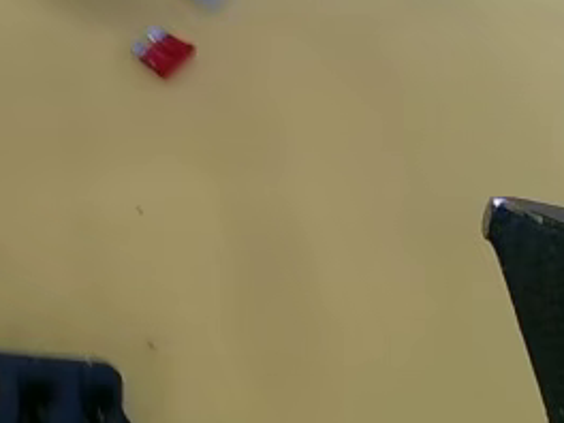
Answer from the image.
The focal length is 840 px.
The point at (227, 28) sits 300 mm from the camera.
Looking through the camera, the point at (65, 402) is about 196 mm away.
The point at (139, 114) and the point at (227, 28) sit about 54 mm from each other.
In this image, the depth of the point at (139, 114) is roughly 268 mm.
A string stretched from the point at (524, 251) to the point at (60, 372) would measure 129 mm.
In camera coordinates, the point at (139, 257) has a depth of 242 mm.
